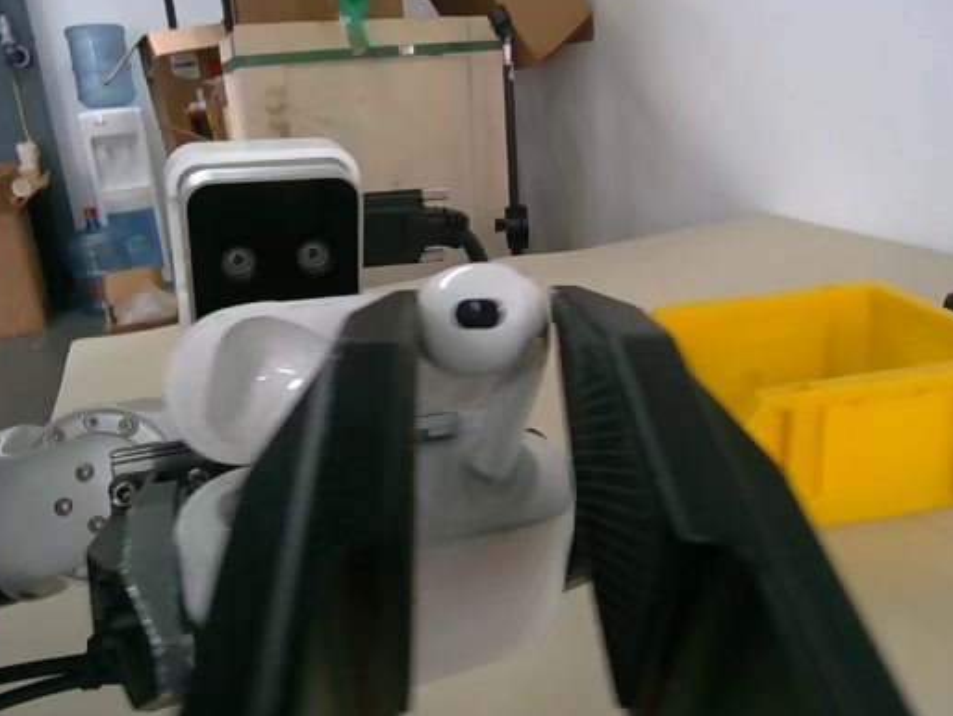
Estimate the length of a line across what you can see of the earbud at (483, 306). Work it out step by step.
Physical span ~ 1.5 cm
Edge pixels: (483, 264), (483, 373)
Apparent span = 373 - 264 = 109 px
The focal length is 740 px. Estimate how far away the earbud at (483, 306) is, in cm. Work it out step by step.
Distance = focal length * physical span / apparent span = 740 * 1.5 / 109 = 10.2 cm
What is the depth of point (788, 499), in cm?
6.2
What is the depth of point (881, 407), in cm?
32.3
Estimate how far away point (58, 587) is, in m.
0.23
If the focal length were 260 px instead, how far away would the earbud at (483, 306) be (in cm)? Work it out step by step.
Distance = focal length * physical span / apparent span = 260 * 1.5 / 109 = 3.6 cm
